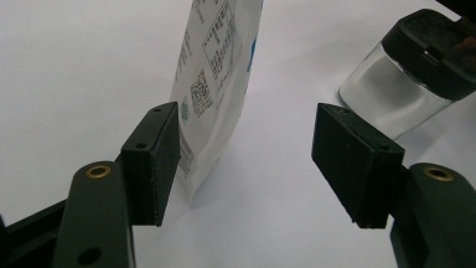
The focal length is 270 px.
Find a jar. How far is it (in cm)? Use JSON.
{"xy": [420, 72], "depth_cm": 19.7}
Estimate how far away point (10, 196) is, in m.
0.152
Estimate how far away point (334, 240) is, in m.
0.183
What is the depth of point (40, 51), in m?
0.215
